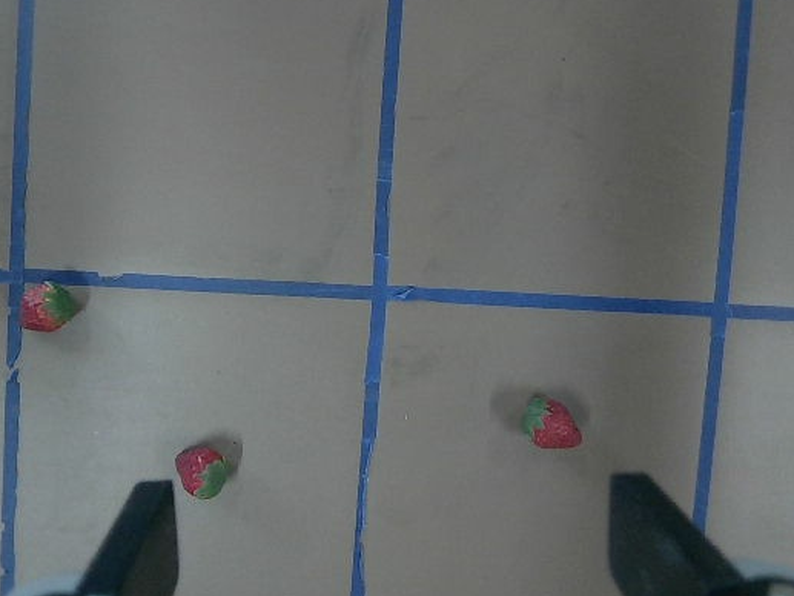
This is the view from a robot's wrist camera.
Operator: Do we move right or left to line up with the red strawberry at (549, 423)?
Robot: For the red strawberry at (549, 423), it's right.
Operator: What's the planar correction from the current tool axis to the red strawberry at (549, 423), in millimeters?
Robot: Move the gripper 124 millimeters to the right and 94 millimeters down.
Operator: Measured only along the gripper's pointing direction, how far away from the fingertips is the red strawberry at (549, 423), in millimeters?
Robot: About 296 millimeters.
